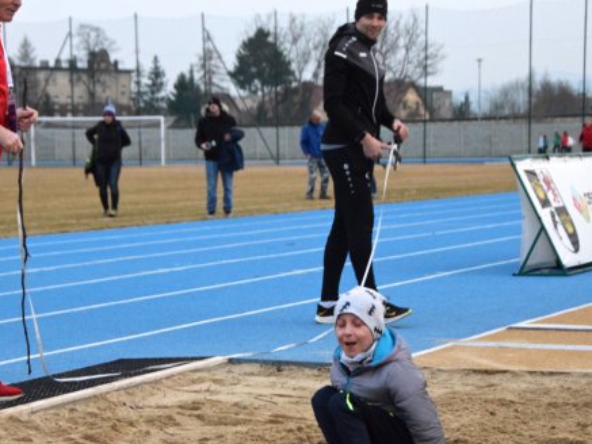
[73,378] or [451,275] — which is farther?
[451,275]

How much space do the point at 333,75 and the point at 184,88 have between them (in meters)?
50.0

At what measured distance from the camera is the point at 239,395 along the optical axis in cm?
637

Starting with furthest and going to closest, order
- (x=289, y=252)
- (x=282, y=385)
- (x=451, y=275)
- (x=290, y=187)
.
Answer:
1. (x=290, y=187)
2. (x=289, y=252)
3. (x=451, y=275)
4. (x=282, y=385)

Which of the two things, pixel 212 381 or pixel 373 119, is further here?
pixel 373 119

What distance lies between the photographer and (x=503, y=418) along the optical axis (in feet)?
18.5

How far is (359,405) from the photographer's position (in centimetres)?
467

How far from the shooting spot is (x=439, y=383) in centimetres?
659

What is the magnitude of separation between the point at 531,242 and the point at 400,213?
30.5 feet

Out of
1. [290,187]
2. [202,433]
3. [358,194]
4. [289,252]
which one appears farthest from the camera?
[290,187]

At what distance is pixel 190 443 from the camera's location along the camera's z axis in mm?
5347

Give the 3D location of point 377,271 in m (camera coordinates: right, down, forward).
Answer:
(0.81, 0.49, 12.16)

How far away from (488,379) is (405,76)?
51374 mm

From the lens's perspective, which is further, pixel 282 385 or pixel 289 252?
pixel 289 252

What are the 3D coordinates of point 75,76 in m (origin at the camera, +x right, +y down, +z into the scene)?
(-10.46, -6.90, 57.40)

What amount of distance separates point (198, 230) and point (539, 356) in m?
11.0

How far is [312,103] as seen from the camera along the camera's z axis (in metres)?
62.1

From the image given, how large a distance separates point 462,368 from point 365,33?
2.56 metres

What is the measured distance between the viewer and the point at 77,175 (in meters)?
42.0

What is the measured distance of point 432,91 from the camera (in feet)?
188

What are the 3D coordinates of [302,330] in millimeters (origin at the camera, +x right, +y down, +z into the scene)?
(48, 769, 8562)

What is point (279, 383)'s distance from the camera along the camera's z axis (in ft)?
21.9

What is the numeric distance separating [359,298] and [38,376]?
2852 mm
